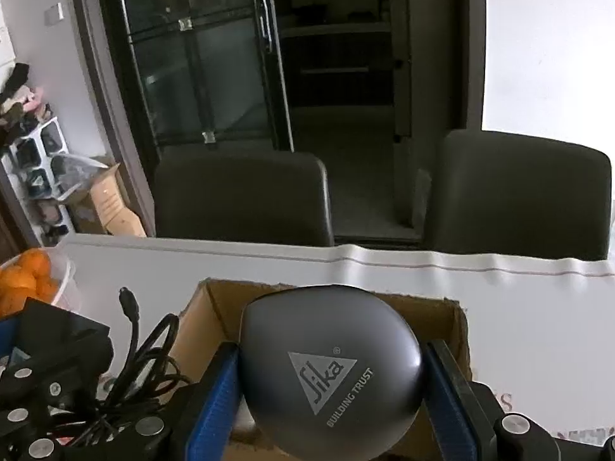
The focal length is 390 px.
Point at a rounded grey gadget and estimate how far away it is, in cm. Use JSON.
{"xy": [329, 360], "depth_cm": 10.1}
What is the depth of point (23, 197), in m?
1.565
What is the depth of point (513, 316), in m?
0.472
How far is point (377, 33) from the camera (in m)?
2.705
